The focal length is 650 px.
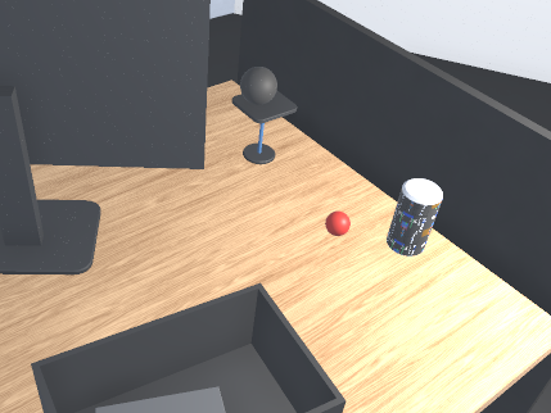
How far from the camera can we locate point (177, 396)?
0.806 metres

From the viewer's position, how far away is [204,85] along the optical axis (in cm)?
88.1

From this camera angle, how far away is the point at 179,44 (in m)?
0.839

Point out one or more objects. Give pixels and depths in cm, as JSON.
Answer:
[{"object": "monitor", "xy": [28, 71], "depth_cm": 84.4}, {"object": "can", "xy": [414, 217], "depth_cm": 103.6}, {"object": "ball", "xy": [338, 223], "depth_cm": 108.6}]

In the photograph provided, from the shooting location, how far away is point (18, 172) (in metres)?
0.914

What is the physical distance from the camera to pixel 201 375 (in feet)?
2.844

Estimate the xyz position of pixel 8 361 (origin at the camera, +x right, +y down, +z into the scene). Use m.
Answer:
(-0.361, 0.209, 0.854)

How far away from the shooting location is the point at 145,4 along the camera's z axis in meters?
0.801

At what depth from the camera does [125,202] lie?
112.5 centimetres

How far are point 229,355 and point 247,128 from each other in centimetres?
57.4

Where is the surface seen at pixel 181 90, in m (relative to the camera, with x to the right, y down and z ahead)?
(-0.127, -0.157, 0.883)

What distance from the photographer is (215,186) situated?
118.3 centimetres

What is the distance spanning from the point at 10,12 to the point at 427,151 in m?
0.696
